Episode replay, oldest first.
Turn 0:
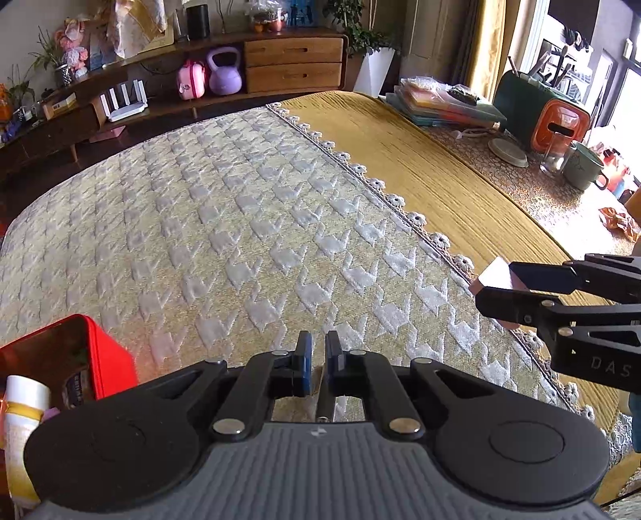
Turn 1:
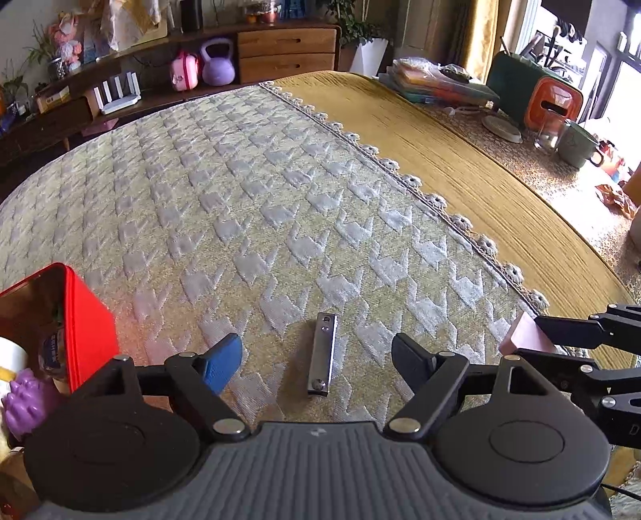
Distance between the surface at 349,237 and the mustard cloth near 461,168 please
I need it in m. Approximately 0.197 m
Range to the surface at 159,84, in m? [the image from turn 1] Approximately 1.331 m
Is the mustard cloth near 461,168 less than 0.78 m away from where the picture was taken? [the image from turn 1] Yes
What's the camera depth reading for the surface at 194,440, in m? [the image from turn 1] Approximately 0.050 m
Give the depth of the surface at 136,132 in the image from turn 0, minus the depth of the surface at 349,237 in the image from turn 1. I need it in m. 1.160 m
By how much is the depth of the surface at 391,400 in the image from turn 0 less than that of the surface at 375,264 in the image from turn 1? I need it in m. 0.156 m
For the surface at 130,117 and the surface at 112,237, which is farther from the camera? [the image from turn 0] The surface at 130,117
